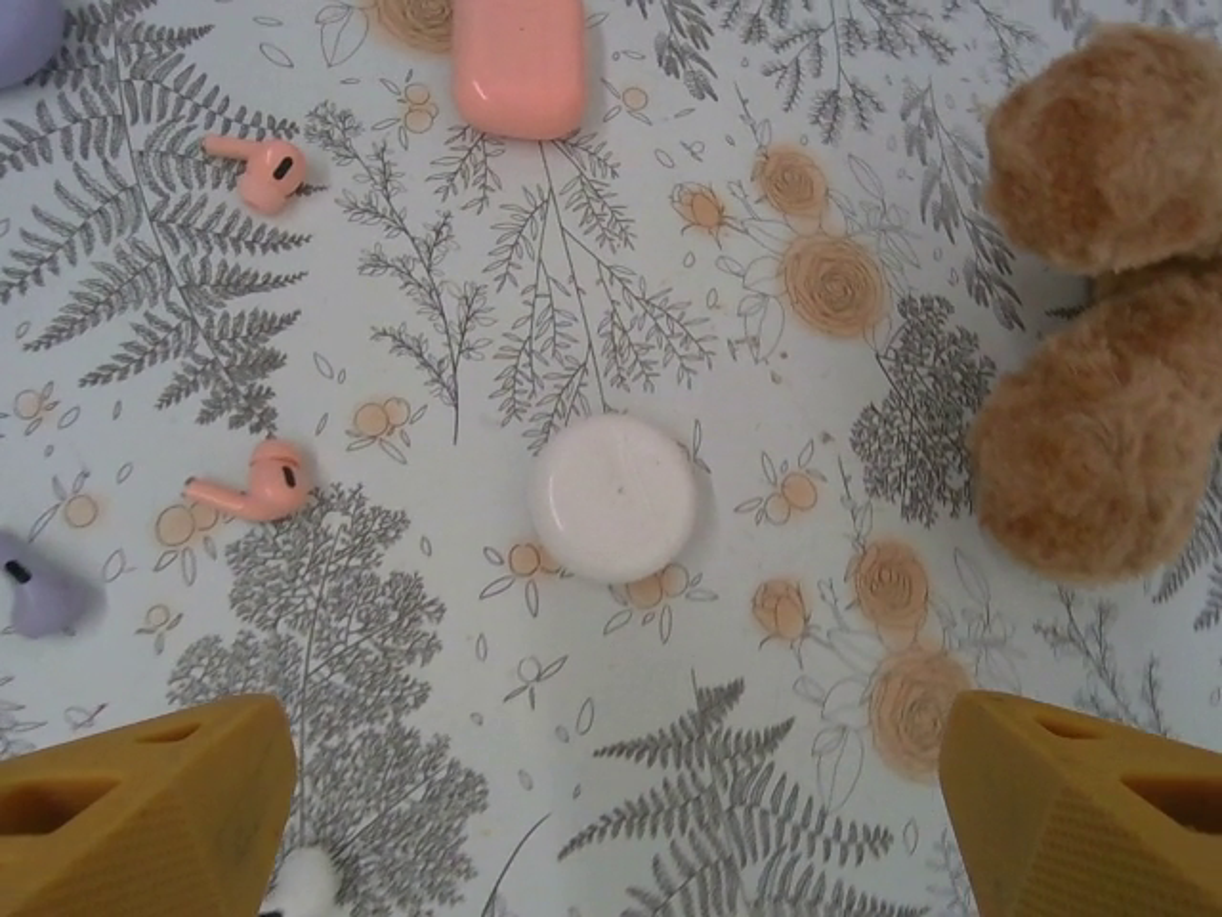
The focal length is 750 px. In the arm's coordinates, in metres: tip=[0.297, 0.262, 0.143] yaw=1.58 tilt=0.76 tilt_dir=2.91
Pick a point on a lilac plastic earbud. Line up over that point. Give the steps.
Lilac plastic earbud: at (37, 589)
Spot straight below the gripper: (519, 695)
Gap right in the picture ≈ -0.121 m
Gap up in the picture ≈ 0.026 m
Picture right, in the arm's axes = (cos(yaw), sin(yaw)) = (cos(1.58), sin(1.58)) = (-0.009, 1.000)
Picture up, in the arm's axes = (-sin(yaw), cos(yaw)) = (-1.000, -0.009)
Move = gap right × picture right + gap up × picture up = -0.121 × (-0.009, 1.000) + 0.026 × (-1.000, -0.009) = (-0.025, -0.121) m
New position = tip + move = (0.297, 0.262) + (-0.025, -0.121) = (0.272, 0.141) m
Distance to move = √((-0.025)² + (-0.121)²) = 0.124 m
Lined up to begin with (within 0.02 m)? 0.124 ≥ 0.02, so no
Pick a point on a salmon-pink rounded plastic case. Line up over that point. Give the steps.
Salmon-pink rounded plastic case: at (518, 60)
Spot straight below the gripper: (519, 695)
Gap right in the picture ≈ -0.008 m
Gap up in the picture ≈ 0.196 m
Picture right, in the arm's axes = (cos(yaw), sin(yaw)) = (cos(1.58), sin(1.58)) = (-0.009, 1.000)
Picture up, in the arm's axes = (-sin(yaw), cos(yaw)) = (-1.000, -0.009)
Move = gap right × picture right + gap up × picture up = -0.008 × (-0.009, 1.000) + 0.196 × (-1.000, -0.009) = (-0.196, -0.010) m
New position = tip + move = (0.297, 0.262) + (-0.196, -0.010) = (0.101, 0.252) m
Distance to move = √((-0.196)² + (-0.010)²) = 0.196 m
Lined up to begin with (within 0.02 m)? 0.196 ≥ 0.02, so no
